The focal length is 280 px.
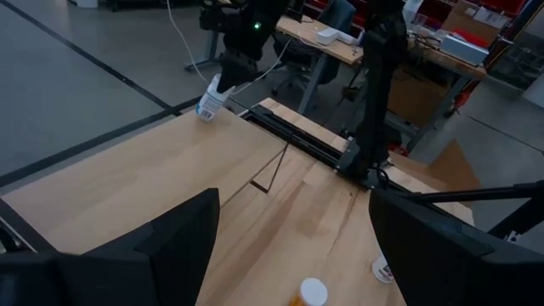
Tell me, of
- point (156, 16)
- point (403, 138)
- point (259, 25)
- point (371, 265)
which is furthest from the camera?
point (156, 16)

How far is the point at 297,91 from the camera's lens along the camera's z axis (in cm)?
316.9

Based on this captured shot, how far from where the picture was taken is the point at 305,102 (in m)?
2.65

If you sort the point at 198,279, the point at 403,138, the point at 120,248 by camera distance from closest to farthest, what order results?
1. the point at 120,248
2. the point at 198,279
3. the point at 403,138

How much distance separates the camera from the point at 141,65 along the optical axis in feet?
9.01

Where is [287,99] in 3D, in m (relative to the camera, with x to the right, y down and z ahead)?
(0.149, -0.593, 2.950)

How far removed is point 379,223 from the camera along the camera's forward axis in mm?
99

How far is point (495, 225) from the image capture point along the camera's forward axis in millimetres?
670

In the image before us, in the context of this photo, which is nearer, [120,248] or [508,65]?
[120,248]

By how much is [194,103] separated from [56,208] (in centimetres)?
228.0

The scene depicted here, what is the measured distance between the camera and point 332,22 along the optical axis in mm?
2641

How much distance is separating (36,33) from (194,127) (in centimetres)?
320.0

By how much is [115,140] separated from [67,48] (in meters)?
1.44

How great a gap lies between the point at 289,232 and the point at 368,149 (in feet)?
1.00

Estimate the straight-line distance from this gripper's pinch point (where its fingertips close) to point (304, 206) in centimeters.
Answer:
56.3

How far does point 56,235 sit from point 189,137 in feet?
0.81

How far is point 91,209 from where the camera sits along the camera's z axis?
13.33 inches

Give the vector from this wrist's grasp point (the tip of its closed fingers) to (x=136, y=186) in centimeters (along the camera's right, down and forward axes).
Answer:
(-20.3, 2.5, 27.5)

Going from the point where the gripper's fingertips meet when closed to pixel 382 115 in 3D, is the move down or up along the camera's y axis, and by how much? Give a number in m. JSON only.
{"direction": "up", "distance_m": 0.114}

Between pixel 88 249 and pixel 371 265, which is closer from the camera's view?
pixel 88 249

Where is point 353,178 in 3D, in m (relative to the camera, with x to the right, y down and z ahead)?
(0.225, 0.067, 0.781)

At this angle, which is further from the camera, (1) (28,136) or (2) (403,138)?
(2) (403,138)

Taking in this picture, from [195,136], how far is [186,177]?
106 mm

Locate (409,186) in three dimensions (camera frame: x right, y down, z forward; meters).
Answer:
(0.415, 0.096, 0.840)

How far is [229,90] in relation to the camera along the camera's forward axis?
489 mm

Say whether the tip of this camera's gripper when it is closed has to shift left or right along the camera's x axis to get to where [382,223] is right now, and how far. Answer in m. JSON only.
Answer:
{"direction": "right", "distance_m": 0.028}

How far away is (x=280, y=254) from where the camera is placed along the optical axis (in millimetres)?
542
